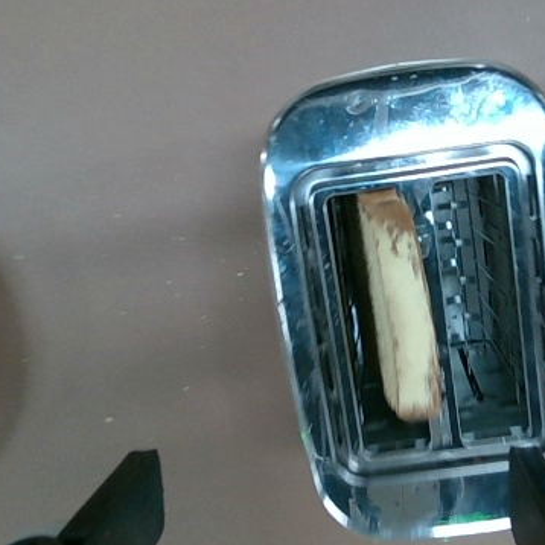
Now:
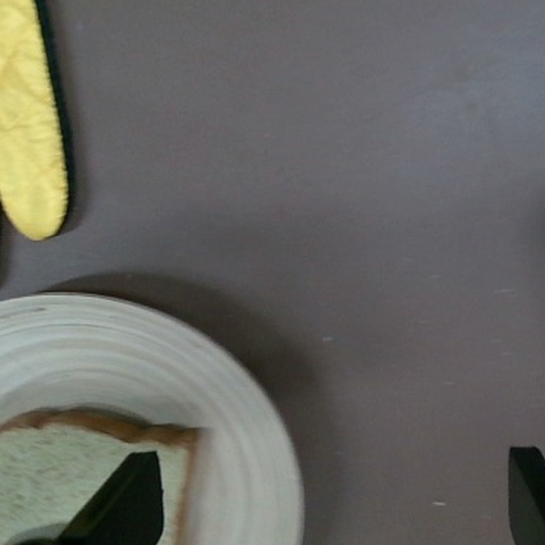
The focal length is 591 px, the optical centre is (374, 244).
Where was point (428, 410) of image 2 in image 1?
[104, 335]
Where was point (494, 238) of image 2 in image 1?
[172, 189]
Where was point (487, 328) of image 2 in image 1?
[161, 270]
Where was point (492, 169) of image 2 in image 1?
[174, 127]
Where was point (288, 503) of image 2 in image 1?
out of view
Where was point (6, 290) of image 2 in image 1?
out of view
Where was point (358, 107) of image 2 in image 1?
[58, 53]
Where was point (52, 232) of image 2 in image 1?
out of view
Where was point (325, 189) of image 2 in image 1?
[24, 123]
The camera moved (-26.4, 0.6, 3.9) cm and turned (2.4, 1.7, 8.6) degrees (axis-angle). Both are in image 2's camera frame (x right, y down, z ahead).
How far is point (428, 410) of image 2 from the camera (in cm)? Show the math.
In image 1: (104, 335)
Lens distortion: small
Without the rotation = (104, 335) rotated by (-2.4, -1.7, -8.6) degrees = (99, 404)
Shift in x = 99 - 428 = -329 px
Pixels from centre = 99 - 374 = -275 px
Depth = (focal length * move right - pixels from centre * move ahead) / shift = (591 * (-26.4) - (-275) * 3.9) / (-329) = (-15602.4 - (-1072.5)) / (-329) = -14529.9 / (-329) = 44.2 cm
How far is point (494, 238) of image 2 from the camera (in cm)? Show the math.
In image 1: (172, 189)
Lens distortion: small
Without the rotation = (172, 189) rotated by (-2.4, -1.7, -8.6) degrees = (149, 246)
Shift in x = 149 - 494 = -345 px
Pixels from centre = 149 - 374 = -225 px
Depth = (focal length * move right - pixels from centre * move ahead) / shift = (591 * (-26.4) - (-225) * 3.9) / (-345) = (-15602.4 - (-877.5)) / (-345) = -14724.9 / (-345) = 42.7 cm
